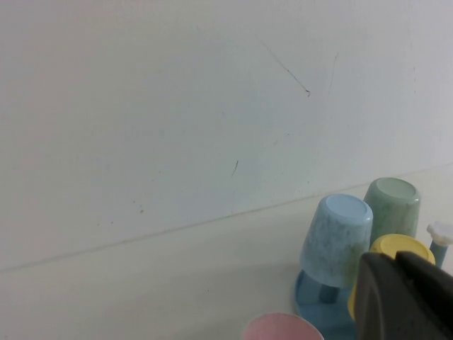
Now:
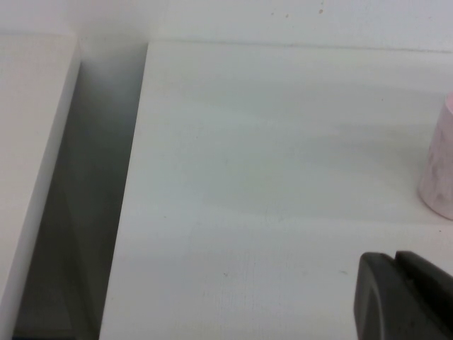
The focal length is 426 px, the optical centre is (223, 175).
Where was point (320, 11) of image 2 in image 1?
[141, 214]
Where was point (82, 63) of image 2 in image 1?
out of view
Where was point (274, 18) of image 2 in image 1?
[101, 229]
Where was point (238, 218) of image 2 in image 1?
out of view
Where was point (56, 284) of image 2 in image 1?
out of view
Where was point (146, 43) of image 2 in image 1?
out of view
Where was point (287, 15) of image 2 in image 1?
[111, 225]
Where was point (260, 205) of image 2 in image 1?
out of view
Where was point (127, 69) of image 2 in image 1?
out of view
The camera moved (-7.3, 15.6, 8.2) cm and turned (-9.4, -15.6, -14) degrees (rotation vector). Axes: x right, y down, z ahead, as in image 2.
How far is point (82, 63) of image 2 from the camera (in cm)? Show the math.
Match in image 1: out of view, so can't triangulate
Depth ≈ 59.9 cm
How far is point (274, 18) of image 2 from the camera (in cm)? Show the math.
Match in image 1: (101, 229)
Lens distortion: small
With the camera's turn undone = (101, 229) rotated by (9.4, 15.6, 14) degrees = (219, 142)
Disparity in y = 142 − 18 = 124 px
Pixels from centre = 142 − 175 = -33 px
Depth = (focal length × move down − pixels from centre × move ahead) / disparity = (426 × 15.6 − (-33) × 8.2) / 124 = (6645.6 − (-270.6)) / 124 = 6916.2 / 124 = 55.8 cm
